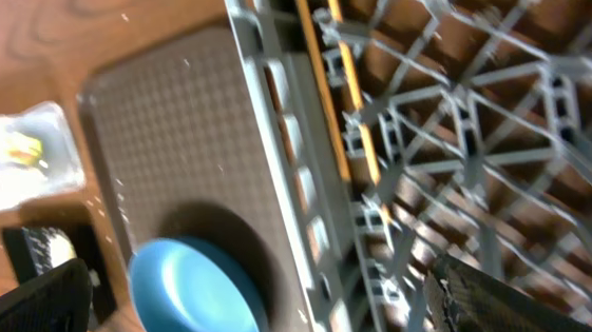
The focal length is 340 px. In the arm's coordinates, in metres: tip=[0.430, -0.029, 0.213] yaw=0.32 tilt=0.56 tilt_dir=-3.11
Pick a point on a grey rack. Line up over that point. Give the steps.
Grey rack: pixel (360, 282)
Going straight down, the gripper lands at: (392, 144)
Error right in the picture ≈ -0.012 m
Error up in the picture ≈ -0.127 m
Picture right, in the arm's axes = (cos(yaw), sin(yaw)) = (cos(0.32), sin(0.32)) = (0.949, 0.315)
Picture up, in the arm's axes = (-sin(yaw), cos(yaw)) = (-0.315, 0.949)
Move = error right · picture right + error up · picture up = -0.012 · (0.949, 0.315) + (-0.127) · (-0.315, 0.949) = (0.029, -0.124) m
Goal = tip + move = (0.430, -0.029) + (0.029, -0.124) = (0.459, -0.153) m
Distance to move = √(0.029² + (-0.124)²) = 0.127 m
Already lined up (within 0.02 m)? 0.127 ≥ 0.02, so no
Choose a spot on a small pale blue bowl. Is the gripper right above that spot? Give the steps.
Small pale blue bowl: pixel (194, 294)
Going straight down, the gripper lands at: (392, 144)
Error right in the picture ≈ -0.226 m
Error up in the picture ≈ -0.236 m
Picture right, in the arm's axes = (cos(yaw), sin(yaw)) = (cos(0.32), sin(0.32)) = (0.949, 0.315)
Picture up, in the arm's axes = (-sin(yaw), cos(yaw)) = (-0.315, 0.949)
Move = error right · picture right + error up · picture up = -0.226 · (0.949, 0.315) + (-0.236) · (-0.315, 0.949) = (-0.140, -0.295) m
Goal = tip + move = (0.430, -0.029) + (-0.140, -0.295) = (0.290, -0.324) m
Distance to move = √((-0.140)² + (-0.295)²) = 0.327 m
Lined up (within 0.02 m)? 0.327 ≥ 0.02, so no
